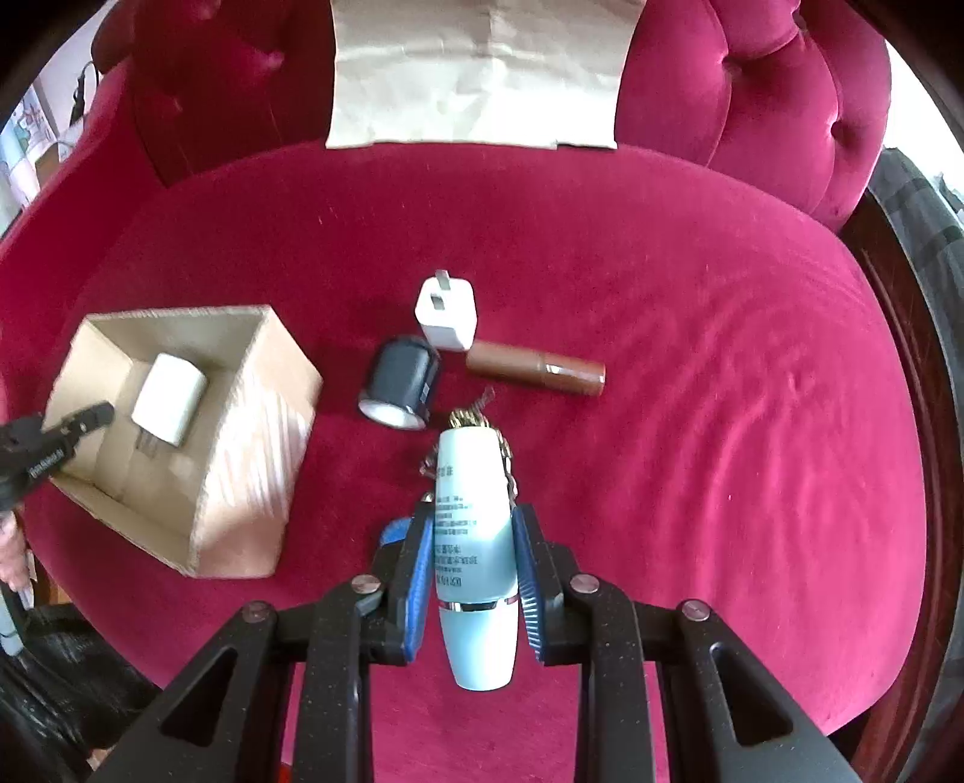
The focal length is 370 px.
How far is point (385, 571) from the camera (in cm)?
8.2
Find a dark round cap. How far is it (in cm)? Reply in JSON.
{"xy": [396, 395], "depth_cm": 16.6}
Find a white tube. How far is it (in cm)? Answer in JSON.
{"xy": [476, 583], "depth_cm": 9.8}
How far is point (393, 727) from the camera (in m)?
0.13
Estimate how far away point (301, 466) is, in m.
0.18
